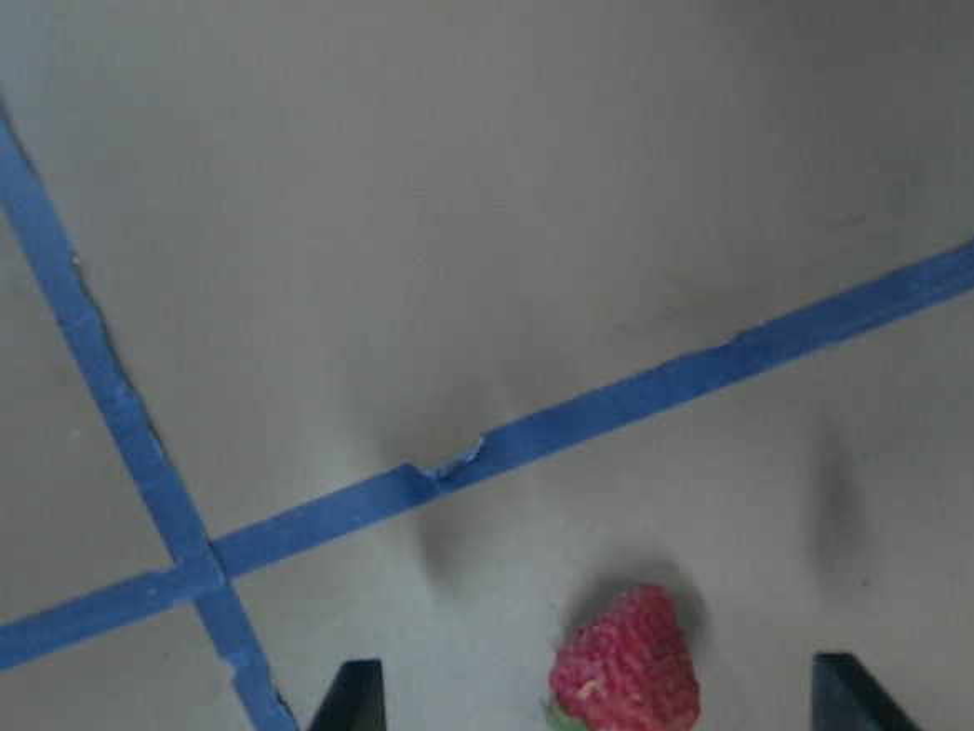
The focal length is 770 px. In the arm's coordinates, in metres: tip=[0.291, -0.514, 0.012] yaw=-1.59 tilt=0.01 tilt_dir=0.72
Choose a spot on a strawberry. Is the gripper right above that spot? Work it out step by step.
Strawberry: pixel (623, 675)
Spot straight below the gripper: (594, 680)
Gap right in the picture ~ 0.006 m
Gap up in the picture ~ 0.004 m
Picture right, in the arm's axes = (cos(yaw), sin(yaw)) = (cos(-1.59), sin(-1.59)) = (-0.019, -1.000)
Picture up, in the arm's axes = (-sin(yaw), cos(yaw)) = (1.000, -0.019)
Move = gap right * picture right + gap up * picture up = 0.006 * (-0.019, -1.000) + 0.004 * (1.000, -0.019) = (0.004, -0.006) m
Target = tip + move = (0.291, -0.514) + (0.004, -0.006) = (0.295, -0.520) m
Length of the move = sqrt(0.004**2 + (-0.006)**2) = 0.007 m
Lined up (within 0.02 m)? 0.007 < 0.02, so yes
